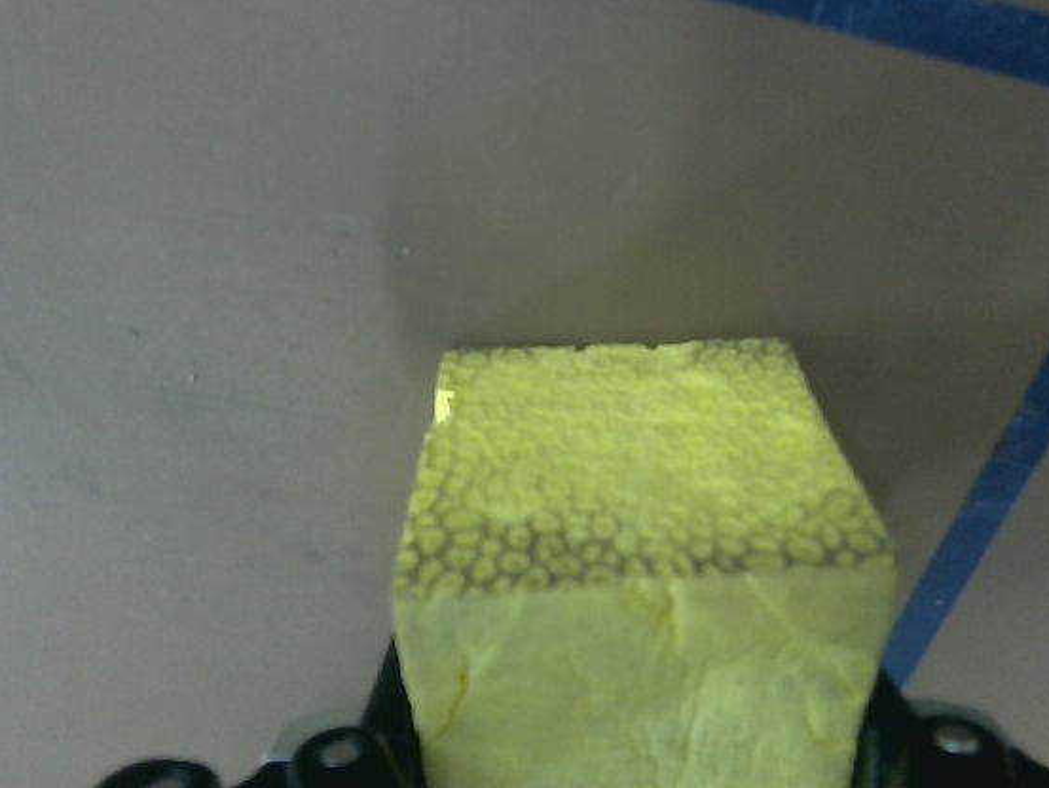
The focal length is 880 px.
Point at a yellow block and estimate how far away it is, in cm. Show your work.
Position in the image: (642, 570)
Endpoints: (395, 563), (896, 563)
Span in the image = 896 - 395 = 501 px
Physical span: about 6.1 cm
Distance = focal length * physical span / span in the image = 880 * 6.1 / 501 = 10.7 cm
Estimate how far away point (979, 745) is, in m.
0.11
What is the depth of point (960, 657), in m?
0.19
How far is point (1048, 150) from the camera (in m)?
0.14
